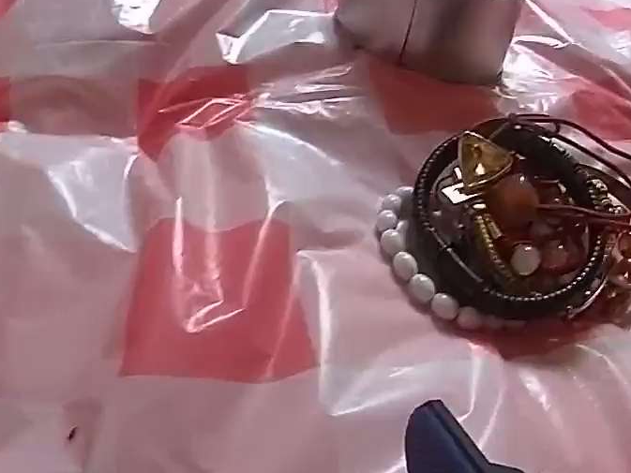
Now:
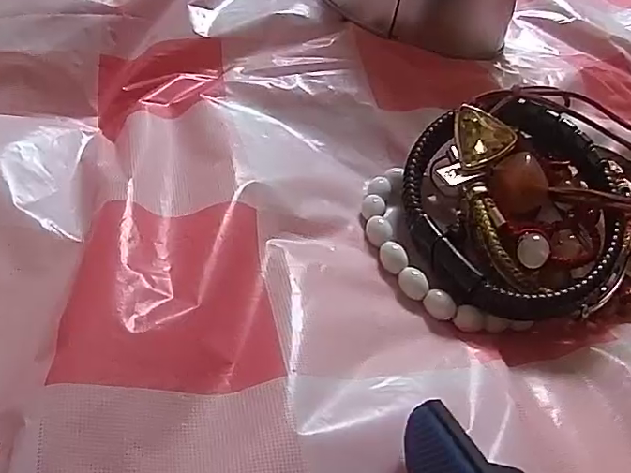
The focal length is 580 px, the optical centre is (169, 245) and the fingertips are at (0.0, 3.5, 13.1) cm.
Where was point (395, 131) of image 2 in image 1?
[405, 152]
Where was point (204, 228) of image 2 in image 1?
[244, 241]
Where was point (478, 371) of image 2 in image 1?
[478, 363]
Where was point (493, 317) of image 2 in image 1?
[491, 317]
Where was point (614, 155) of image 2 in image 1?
[600, 173]
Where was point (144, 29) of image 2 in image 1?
[177, 55]
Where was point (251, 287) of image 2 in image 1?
[286, 292]
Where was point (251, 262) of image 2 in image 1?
[285, 271]
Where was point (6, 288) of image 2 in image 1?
[70, 294]
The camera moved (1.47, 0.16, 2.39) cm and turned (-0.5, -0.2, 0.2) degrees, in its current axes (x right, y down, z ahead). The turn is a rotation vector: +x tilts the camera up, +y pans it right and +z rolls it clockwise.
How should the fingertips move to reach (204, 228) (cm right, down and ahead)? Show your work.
In image 1: (244, 241)
Lens distortion: small
With the camera's turn undone = (244, 241) rotated by (0.5, 0.2, -0.2) degrees = (246, 236)
Parallax in x = 246 − 204 = 42 px
Pixels from centre = 246 − 169 = 77 px
Depth = (focal length × move right − pixels from centre × move ahead) ÷ parallax = (580 × 1.47 − 77 × 2.39) ÷ 42 = (852.6 − 184.03) ÷ 42 = 668.57 ÷ 42 = 15.9 cm
Right of the camera = (x − centre x) × depth ÷ focal length = (204 − 169) × 15.9 ÷ 580 = 1.0 cm
Down from the camera = (y − centre y) × depth ÷ focal length = (228 − 245) × 15.9 ÷ 580 = -0.5 cm
Offset = (right, down, depth) − fingertips = (1.0, -0.5, 15.9) − (0.0, 3.5, 13.1) = (1.0, -4.0, 2.8) cm
Would the fingertips close on that exact spot? no
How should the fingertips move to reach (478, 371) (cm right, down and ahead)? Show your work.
In image 1: (478, 363)
Lens distortion: too large to triangulate
Depth by eye ≈ 13.6 cm
Right of the camera ≈ 8.2 cm
Down from the camera ≈ 3.4 cm
Offset = (right, down, depth) − fingertips = (8.2, 3.4, 13.6) − (0.0, 3.5, 13.1) = (8.2, -0.1, 0.5) cm
Would the fingertips close on that exact spot? no
